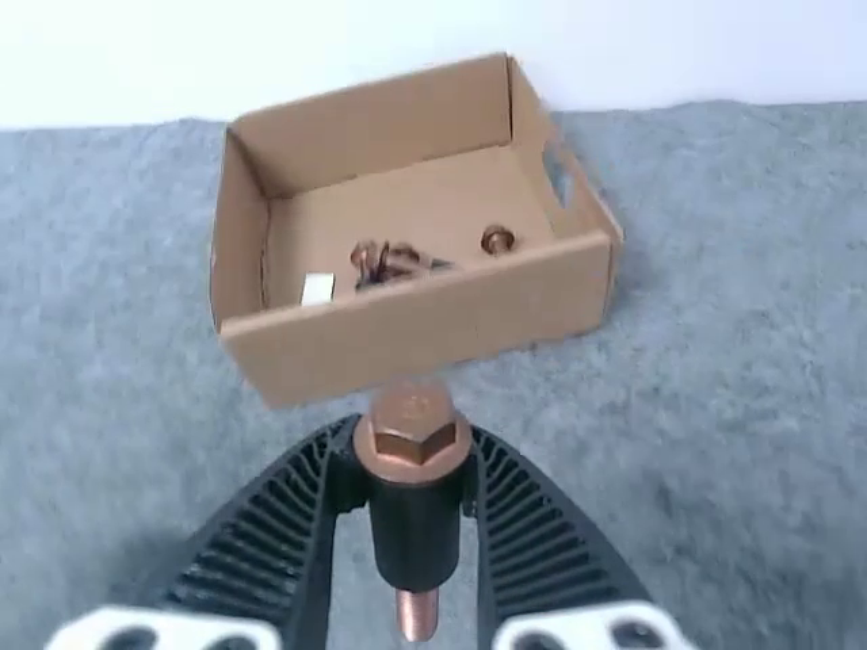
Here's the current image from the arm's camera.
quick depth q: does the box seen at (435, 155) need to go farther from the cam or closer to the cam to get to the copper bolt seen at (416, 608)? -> closer
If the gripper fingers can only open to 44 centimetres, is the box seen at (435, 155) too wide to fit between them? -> No.
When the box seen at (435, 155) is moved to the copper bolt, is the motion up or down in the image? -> down
